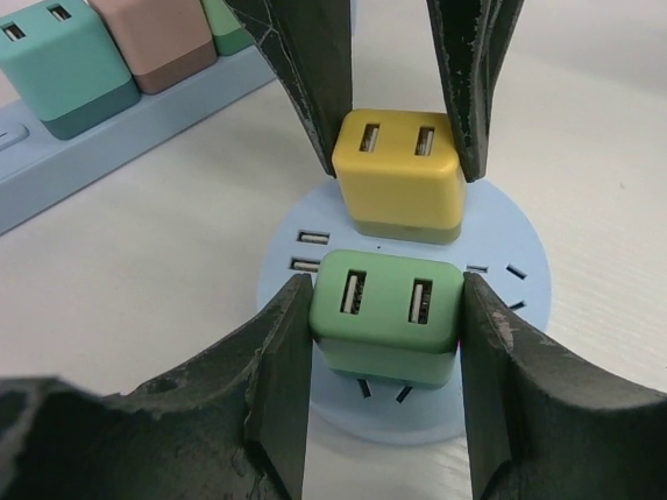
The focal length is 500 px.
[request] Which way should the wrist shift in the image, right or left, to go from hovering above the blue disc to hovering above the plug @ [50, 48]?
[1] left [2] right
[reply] 1
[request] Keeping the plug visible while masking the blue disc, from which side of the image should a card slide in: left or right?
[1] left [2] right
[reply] 2
